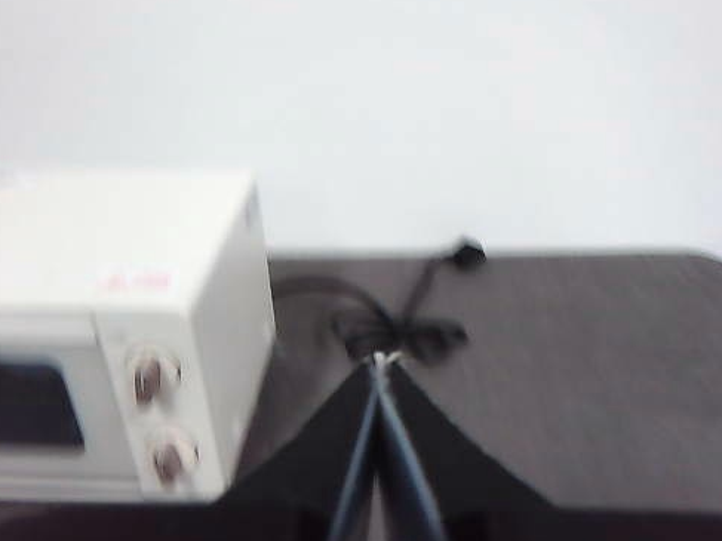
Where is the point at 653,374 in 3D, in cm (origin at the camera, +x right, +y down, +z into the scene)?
(28.9, 10.3, 65.9)

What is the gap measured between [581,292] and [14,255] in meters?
0.589

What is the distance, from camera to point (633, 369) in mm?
664

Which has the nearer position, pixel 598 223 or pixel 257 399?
pixel 257 399

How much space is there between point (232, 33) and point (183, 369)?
0.418 m

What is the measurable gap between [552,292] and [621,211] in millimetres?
144

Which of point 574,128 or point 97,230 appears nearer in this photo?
point 97,230

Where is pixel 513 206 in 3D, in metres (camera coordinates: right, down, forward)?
(0.190, -0.080, 0.825)

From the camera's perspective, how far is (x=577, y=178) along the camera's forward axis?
798mm

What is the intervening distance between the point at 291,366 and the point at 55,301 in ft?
0.955

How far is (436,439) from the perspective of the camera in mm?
96

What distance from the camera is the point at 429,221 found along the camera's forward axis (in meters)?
0.843

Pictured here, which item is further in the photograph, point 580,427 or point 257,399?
point 257,399

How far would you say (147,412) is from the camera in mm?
475

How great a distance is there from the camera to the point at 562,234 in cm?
84.4

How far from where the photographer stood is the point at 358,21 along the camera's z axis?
0.709m

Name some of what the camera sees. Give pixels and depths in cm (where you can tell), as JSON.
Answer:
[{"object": "oven", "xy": [80, 331], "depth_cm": 44.1}, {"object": "cord", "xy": [399, 317]}]

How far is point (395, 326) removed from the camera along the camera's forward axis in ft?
2.280
